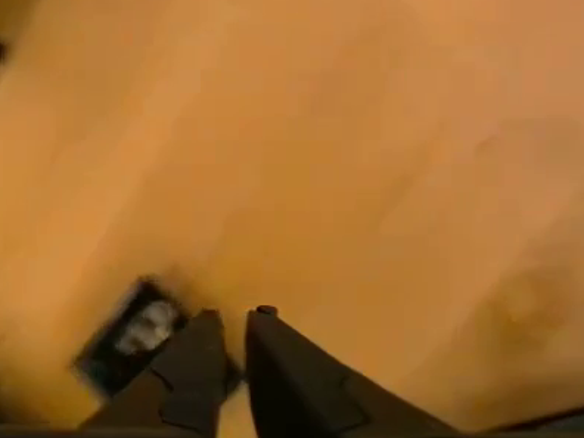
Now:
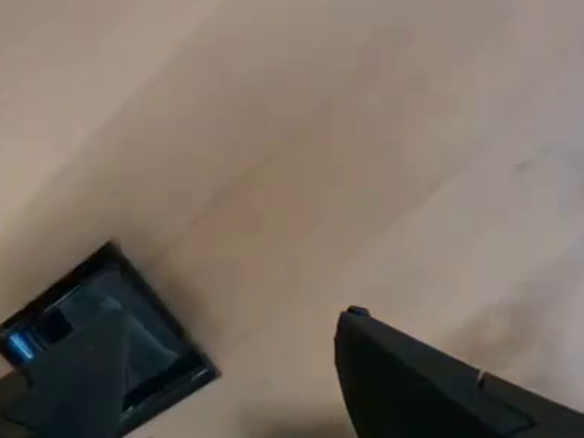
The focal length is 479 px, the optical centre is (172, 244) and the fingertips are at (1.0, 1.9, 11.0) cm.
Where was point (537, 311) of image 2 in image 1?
[575, 270]
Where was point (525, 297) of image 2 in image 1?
[544, 261]
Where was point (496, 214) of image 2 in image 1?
[478, 187]
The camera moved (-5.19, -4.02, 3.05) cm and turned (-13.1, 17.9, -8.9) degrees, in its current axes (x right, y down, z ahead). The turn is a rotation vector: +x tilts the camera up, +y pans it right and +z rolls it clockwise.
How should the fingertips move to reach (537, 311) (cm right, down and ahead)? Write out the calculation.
Same point in image 1: (575, 270)
Lens distortion: small
Without the rotation = (575, 270) rotated by (13.1, -17.9, 8.9) degrees = (368, 206)
Shift in x = 368 - 537 = -169 px
Pixels from centre = 368 - 172 = 196 px
Depth = (focal length * move right - pixels from centre * move ahead) / shift = (479 * (-5.19) - 196 * 3.05) / (-169) = (-2486.01 - 597.8) / (-169) = -3083.81 / (-169) = 18.2 cm
Right of the camera ~ 14.1 cm
Down from the camera ~ 2.6 cm
From the fingertips = (right, down, depth) - fingertips = (14.1, 2.6, 18.2) - (1.0, 1.9, 11.0) = (13.1, 0.7, 7.2) cm
If I closed now, would that point be between the fingertips? no
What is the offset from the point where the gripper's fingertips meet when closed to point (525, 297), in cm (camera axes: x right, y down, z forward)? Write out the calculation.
Same point in image 1: (544, 261)
Lens distortion: small
Without the rotation = (544, 261) rotated by (13.1, -17.9, 8.9) degrees = (349, 195)
Shift in x = 349 - 525 = -176 px
Pixels from centre = 349 - 172 = 177 px
Depth = (focal length * move right - pixels from centre * move ahead) / shift = (479 * (-5.19) - 177 * 3.05) / (-176) = (-2486.01 - 539.85) / (-176) = -3025.86 / (-176) = 17.2 cm
Right of the camera ~ 12.9 cm
Down from the camera ~ 1.9 cm
From the fingertips = (right, down, depth) - fingertips = (12.9, 1.9, 17.2) - (1.0, 1.9, 11.0) = (11.9, 0.0, 6.2) cm
If I closed now, would that point be between the fingertips? no
